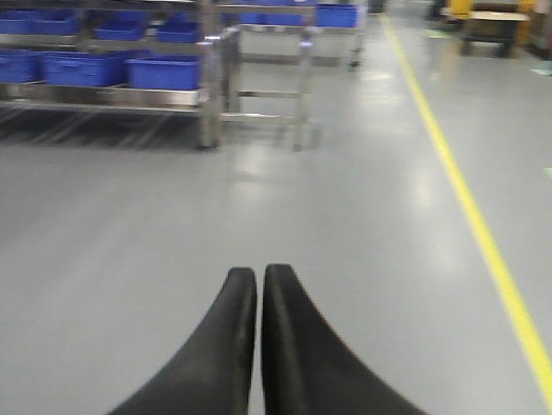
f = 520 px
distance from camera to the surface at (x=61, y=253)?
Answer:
1.83 m
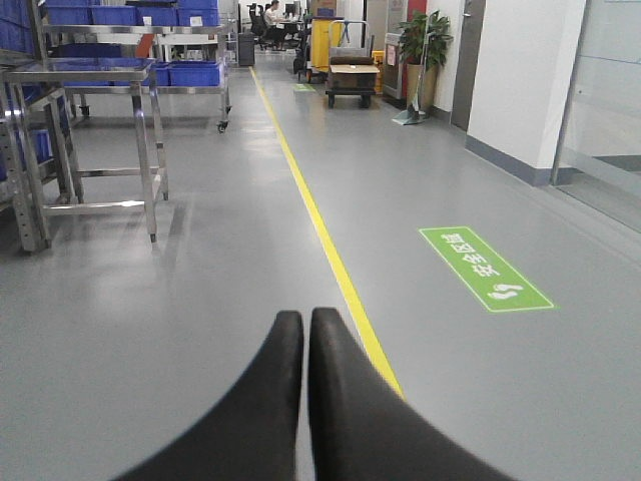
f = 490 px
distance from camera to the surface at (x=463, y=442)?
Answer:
1.27 m
